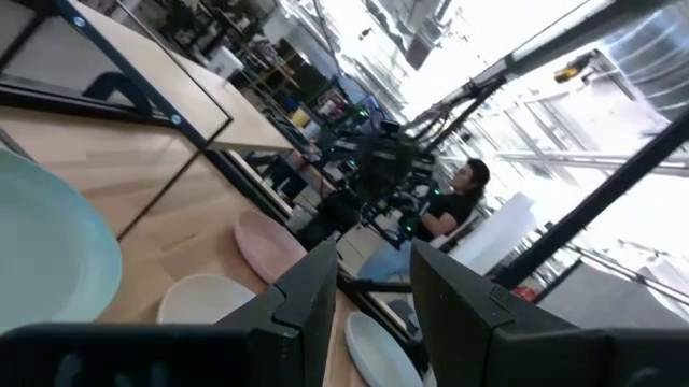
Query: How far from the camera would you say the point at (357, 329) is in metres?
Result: 0.66 m
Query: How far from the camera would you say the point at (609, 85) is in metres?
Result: 2.84 m
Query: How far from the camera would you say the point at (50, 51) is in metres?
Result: 2.25 m
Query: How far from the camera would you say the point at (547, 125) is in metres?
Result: 3.73 m
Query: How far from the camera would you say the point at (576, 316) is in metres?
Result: 2.19 m
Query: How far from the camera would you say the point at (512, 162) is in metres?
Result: 4.28 m
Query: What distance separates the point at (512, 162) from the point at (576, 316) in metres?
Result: 2.47 m
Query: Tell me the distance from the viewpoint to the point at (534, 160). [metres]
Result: 4.12 m
